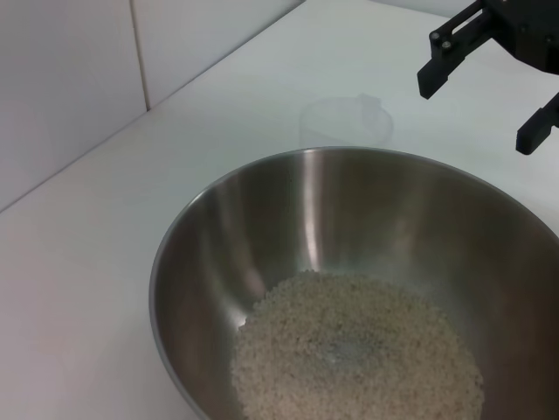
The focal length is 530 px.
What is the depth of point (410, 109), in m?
0.552
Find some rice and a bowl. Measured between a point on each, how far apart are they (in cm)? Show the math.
Rice: pixel (358, 359), depth ≈ 32.9 cm
Bowl: pixel (219, 227), depth ≈ 33.0 cm
Gap across the image ≈ 11.8 cm
Depth gap = 33.0 − 32.9 = 0.1 cm
Total distance = √(gap across the image² + depth gap²) = √(11.8² + 0.1²) = 11.8 cm
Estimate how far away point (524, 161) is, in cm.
48.8
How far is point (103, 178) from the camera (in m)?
0.463
